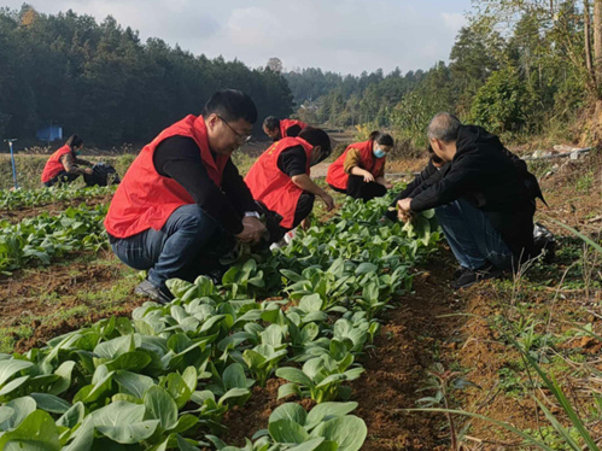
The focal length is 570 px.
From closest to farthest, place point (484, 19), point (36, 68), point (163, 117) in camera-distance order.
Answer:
point (484, 19) < point (36, 68) < point (163, 117)

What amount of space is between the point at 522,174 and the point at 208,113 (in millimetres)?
2260

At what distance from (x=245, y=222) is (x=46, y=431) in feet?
7.63

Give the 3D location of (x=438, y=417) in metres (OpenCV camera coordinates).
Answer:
(0.54, 0.76, 2.24)

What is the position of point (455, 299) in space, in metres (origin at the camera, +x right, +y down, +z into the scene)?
(1.04, 0.50, 3.80)

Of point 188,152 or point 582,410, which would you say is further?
point 188,152

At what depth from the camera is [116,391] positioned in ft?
6.57

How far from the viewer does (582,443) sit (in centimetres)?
180

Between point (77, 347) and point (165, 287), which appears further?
point (165, 287)

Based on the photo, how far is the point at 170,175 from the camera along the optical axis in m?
3.49

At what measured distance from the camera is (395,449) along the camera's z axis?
75.4 inches

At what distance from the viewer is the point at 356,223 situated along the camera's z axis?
4.98m

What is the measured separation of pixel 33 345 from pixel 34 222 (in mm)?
3847

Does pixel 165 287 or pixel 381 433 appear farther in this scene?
pixel 165 287

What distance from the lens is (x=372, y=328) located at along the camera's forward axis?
2.69 meters

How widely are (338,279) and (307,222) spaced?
3.33 meters

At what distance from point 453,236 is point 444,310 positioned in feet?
2.71

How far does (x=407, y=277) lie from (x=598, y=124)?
933cm

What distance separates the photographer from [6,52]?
47620 mm

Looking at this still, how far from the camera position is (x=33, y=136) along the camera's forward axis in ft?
162

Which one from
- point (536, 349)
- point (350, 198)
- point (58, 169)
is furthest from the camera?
point (58, 169)

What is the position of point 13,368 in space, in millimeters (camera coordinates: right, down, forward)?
(-995, 496, 1963)

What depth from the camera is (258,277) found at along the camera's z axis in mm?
3520
